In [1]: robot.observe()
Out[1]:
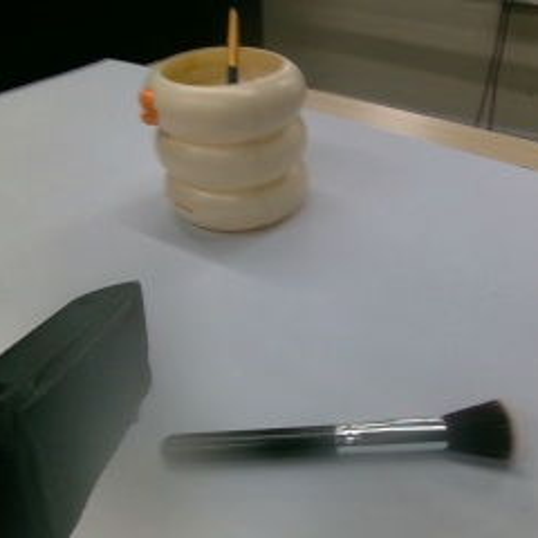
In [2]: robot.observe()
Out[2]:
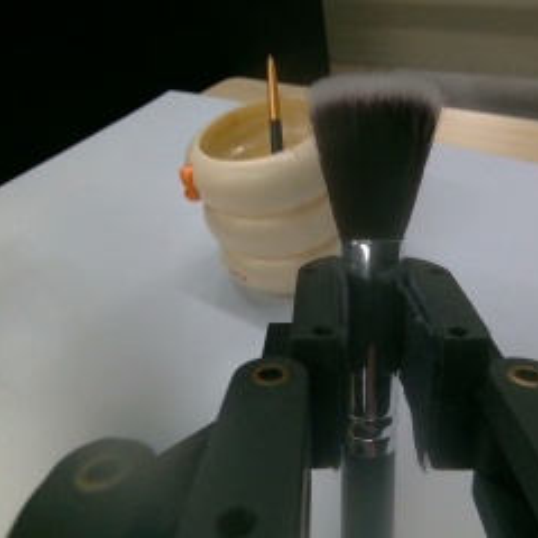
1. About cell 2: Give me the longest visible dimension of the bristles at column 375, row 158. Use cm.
2.8
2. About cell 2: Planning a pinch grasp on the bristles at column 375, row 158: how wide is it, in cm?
1.9
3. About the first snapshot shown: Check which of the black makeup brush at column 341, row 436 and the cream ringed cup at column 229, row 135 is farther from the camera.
cream ringed cup
